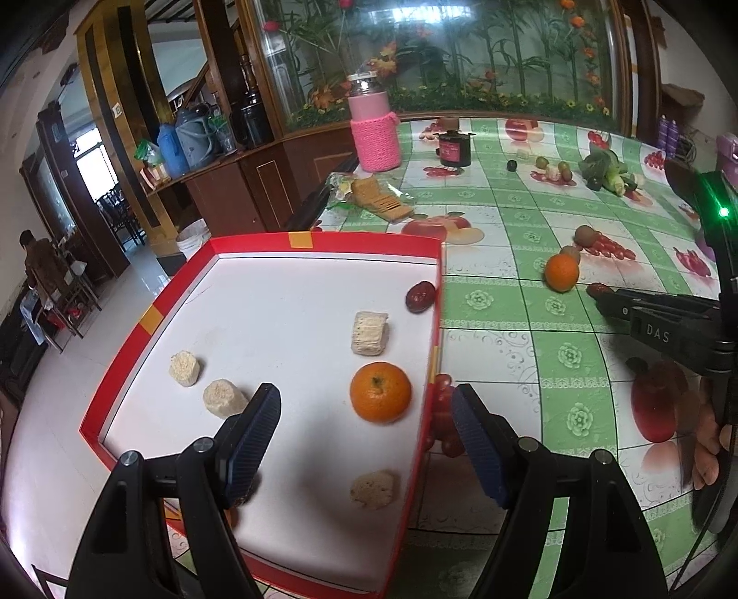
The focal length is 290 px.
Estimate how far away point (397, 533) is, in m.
0.11
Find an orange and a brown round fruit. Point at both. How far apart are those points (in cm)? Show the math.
Orange: at (380, 391), depth ≈ 14.2 cm
Brown round fruit: at (421, 296), depth ≈ 20.5 cm
Difference in the image plane ≈ 6.2 cm
Depth difference = 20.5 − 14.2 = 6.3 cm
Distance = √(difference in the image plane² + depth difference²) = √(6.2² + 6.3²) = 8.8 cm
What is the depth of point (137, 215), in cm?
155.4
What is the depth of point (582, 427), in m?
0.13
